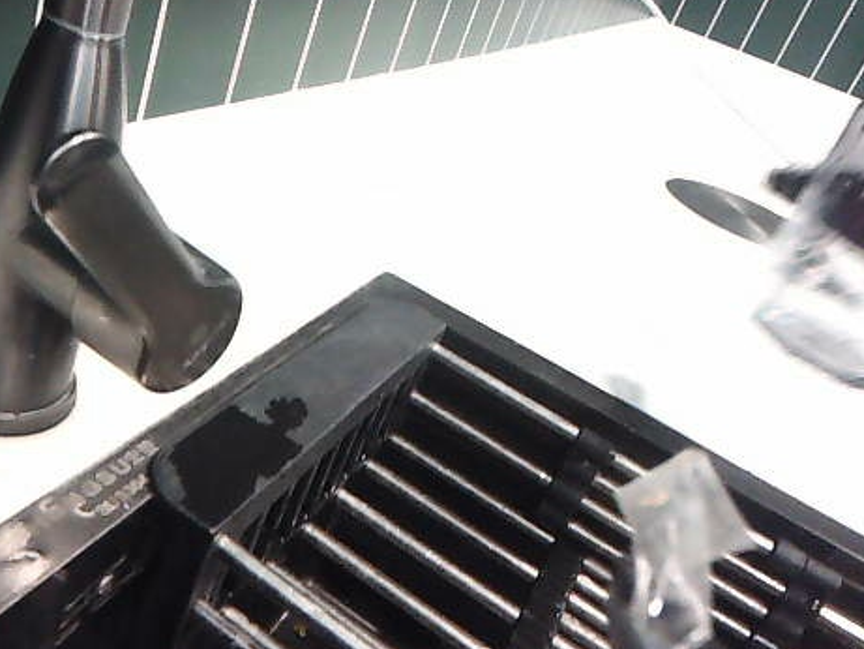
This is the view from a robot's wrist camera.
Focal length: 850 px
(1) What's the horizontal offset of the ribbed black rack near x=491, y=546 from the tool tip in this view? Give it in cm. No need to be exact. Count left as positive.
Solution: -7
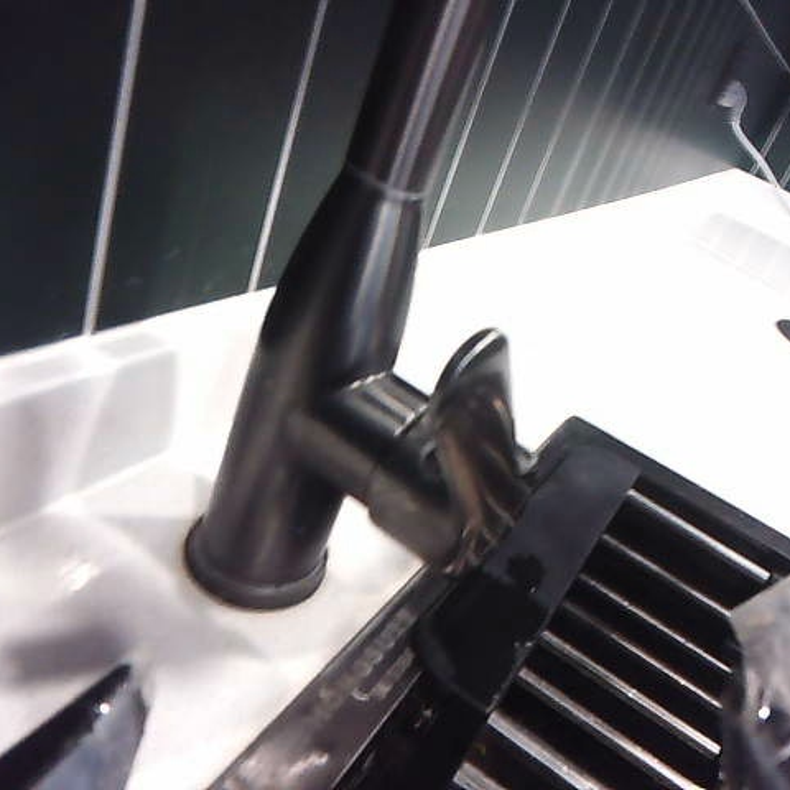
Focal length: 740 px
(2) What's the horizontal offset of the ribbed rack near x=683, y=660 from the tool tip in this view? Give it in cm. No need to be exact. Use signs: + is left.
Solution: -11
